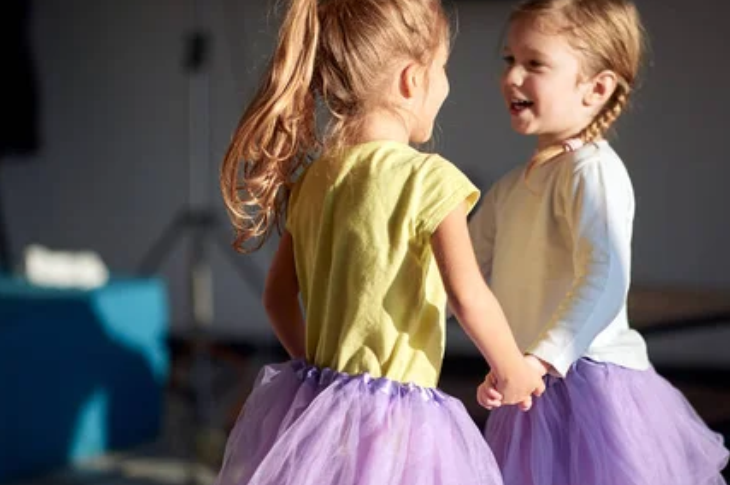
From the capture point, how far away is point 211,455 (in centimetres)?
370

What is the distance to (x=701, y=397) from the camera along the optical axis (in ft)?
12.3

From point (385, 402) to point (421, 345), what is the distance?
0.09 metres

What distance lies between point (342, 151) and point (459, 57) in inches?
126

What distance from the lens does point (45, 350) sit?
11.7ft

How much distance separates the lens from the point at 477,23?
4.94 m

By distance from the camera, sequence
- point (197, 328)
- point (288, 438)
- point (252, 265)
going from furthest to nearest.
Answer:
point (252, 265) → point (197, 328) → point (288, 438)

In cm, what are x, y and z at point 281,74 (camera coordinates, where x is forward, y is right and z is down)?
(180, -10, -20)

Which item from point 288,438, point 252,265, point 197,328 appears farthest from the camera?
point 252,265

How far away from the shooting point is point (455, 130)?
4.97 metres

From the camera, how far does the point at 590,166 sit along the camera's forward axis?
6.35ft

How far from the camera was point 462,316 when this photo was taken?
5.77ft

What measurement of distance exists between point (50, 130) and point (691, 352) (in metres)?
2.51

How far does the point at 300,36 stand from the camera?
1796 millimetres

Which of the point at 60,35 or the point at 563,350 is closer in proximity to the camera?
the point at 563,350

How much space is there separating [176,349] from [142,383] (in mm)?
1363

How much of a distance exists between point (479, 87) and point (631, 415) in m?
3.08

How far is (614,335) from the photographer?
2.01m

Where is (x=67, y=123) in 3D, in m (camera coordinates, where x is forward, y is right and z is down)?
(5.60, -1.11, -0.45)

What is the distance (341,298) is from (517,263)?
33cm

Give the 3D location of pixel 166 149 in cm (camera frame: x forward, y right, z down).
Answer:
(542, -72, -34)

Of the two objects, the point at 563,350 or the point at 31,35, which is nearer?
the point at 563,350

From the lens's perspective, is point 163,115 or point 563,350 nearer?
point 563,350
